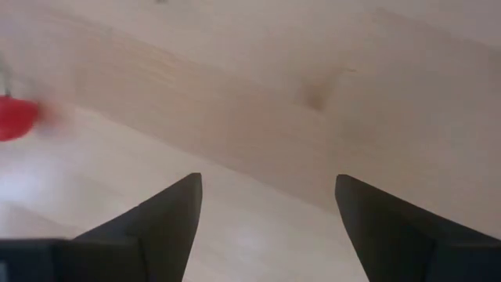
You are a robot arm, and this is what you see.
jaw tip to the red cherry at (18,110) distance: 159 millimeters
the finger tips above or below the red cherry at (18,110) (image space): below
